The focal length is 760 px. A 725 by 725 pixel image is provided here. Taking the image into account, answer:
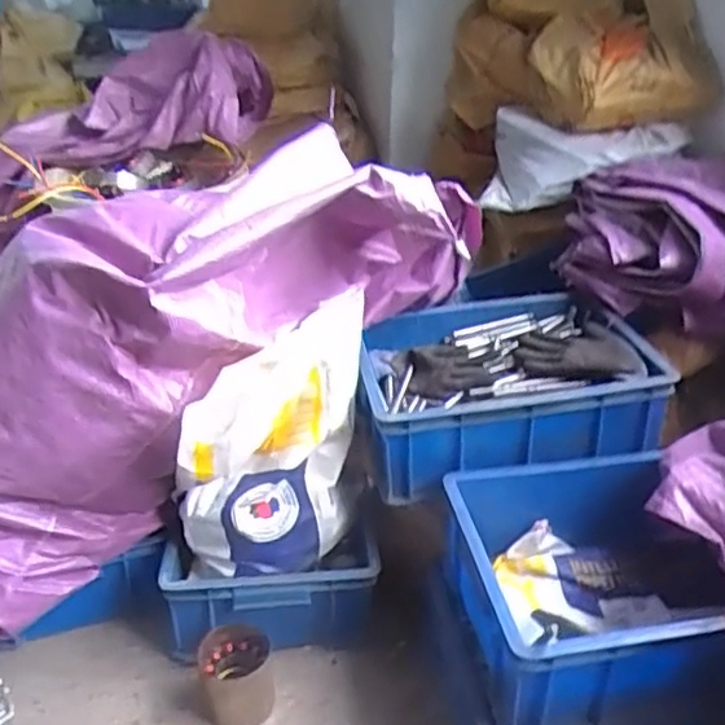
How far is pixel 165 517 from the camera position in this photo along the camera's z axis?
1.04 m

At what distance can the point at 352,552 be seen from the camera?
3.416ft

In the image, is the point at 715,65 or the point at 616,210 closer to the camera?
the point at 616,210

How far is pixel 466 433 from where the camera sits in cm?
94.5

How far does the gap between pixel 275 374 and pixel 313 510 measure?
7.34 inches

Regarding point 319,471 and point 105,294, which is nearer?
point 105,294

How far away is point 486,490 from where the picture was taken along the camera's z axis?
98.1 cm

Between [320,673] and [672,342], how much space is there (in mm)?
706

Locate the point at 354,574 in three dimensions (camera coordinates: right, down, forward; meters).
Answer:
(-0.011, 0.283, 1.010)

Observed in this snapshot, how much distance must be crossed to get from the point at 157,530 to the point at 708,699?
708 mm

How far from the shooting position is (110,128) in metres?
1.65

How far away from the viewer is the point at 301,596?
39.22 inches

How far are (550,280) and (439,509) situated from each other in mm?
467

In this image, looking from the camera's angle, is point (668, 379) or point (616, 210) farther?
point (616, 210)

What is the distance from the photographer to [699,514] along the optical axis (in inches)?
33.58

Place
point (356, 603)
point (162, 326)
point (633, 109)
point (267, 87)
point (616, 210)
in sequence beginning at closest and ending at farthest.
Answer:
1. point (162, 326)
2. point (356, 603)
3. point (616, 210)
4. point (633, 109)
5. point (267, 87)

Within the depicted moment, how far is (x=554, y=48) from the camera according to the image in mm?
1361

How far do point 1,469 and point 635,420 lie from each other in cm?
80.6

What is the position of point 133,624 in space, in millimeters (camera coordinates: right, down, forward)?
(-329, 378, 1090)

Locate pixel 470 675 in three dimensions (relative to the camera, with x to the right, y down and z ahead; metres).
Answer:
(0.133, 0.384, 0.929)

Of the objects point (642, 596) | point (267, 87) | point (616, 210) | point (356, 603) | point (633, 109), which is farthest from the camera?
point (267, 87)

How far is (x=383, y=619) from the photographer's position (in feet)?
3.42

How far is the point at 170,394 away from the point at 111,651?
434 mm
